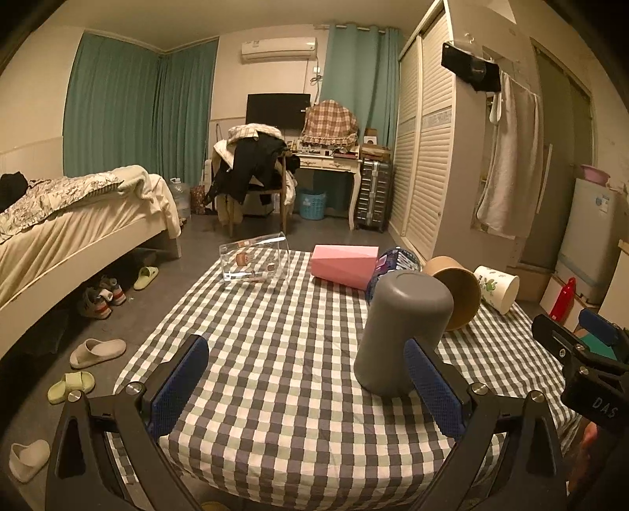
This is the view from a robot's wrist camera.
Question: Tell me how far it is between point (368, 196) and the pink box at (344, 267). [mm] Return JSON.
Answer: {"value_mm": 2094}

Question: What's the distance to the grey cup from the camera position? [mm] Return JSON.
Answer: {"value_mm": 163}

